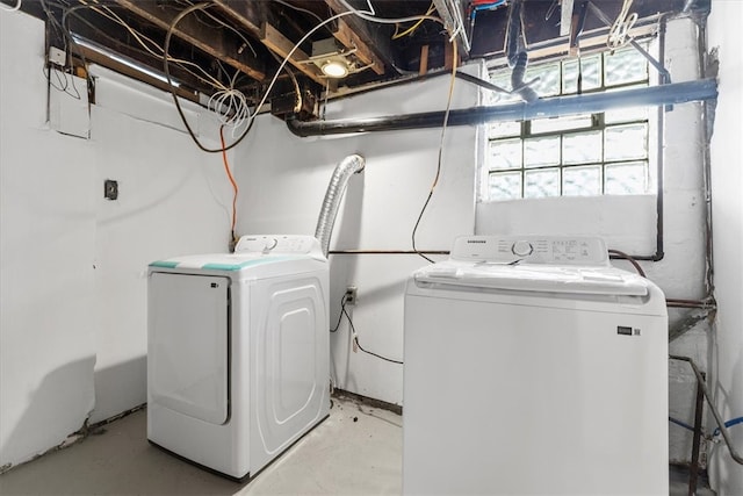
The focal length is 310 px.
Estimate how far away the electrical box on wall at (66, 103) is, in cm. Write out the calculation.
Edge pixels: (69, 73), (69, 135)
Physical size ≈ 33.2 cm
Size in pixels = 135 − 73 = 62 px
Distance from the camera = focal length × physical size / size in pixels = 310 × 33.2 / 62 = 166.0 cm
